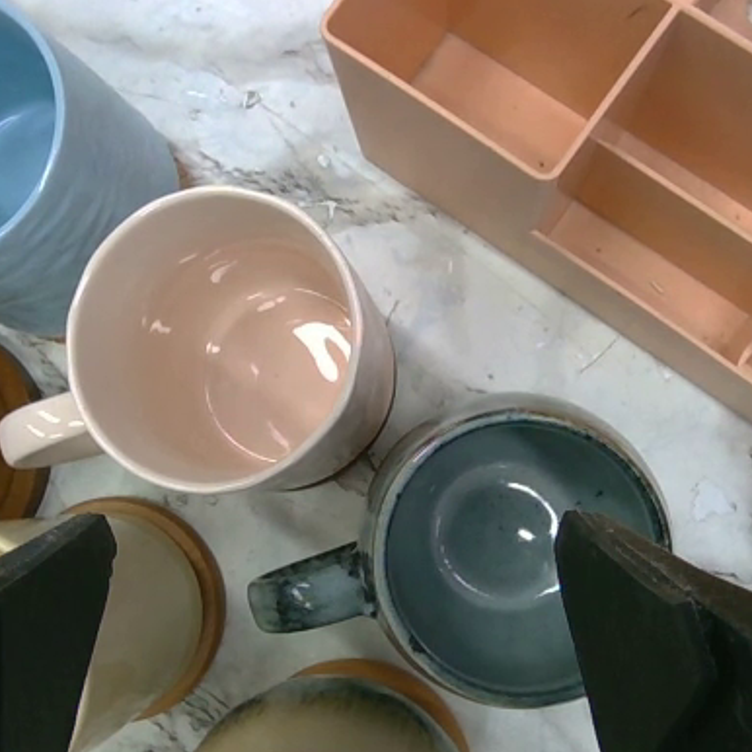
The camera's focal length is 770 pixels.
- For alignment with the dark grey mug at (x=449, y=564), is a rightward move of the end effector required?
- yep
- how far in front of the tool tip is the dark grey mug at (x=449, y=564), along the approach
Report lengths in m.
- Roughly 0.063 m ahead of the tips.
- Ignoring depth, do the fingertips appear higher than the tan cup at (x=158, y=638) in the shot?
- Yep.
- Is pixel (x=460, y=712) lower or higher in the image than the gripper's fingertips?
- In the image, pixel (x=460, y=712) appears lower than the gripper's fingertips.
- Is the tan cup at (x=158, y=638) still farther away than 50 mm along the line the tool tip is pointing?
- nope
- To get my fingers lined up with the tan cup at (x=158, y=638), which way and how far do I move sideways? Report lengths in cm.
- Something like 6.3 cm left.
